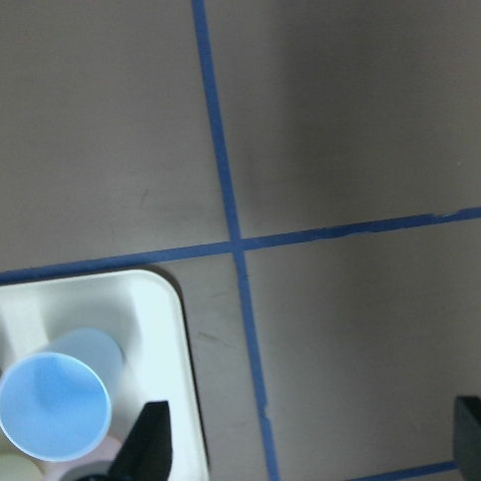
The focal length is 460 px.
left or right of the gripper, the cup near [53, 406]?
left
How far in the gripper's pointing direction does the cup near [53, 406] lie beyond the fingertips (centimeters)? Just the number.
19.2
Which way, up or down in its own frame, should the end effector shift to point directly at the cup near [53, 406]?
down
